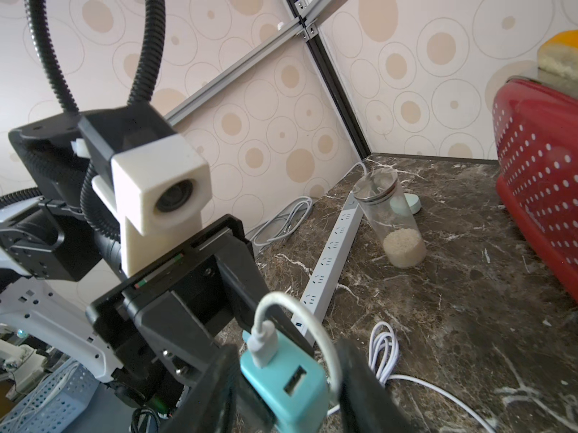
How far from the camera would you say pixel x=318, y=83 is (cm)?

The depth is 76.3 cm.

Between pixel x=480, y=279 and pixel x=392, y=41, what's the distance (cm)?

Straight line: 49.5 cm.

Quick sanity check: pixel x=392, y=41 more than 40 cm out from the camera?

Yes

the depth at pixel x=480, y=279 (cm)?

34.0 cm.

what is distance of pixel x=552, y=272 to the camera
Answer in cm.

Approximately 30.0 cm.

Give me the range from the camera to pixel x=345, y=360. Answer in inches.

It's roughly 3.2 in from the lens.

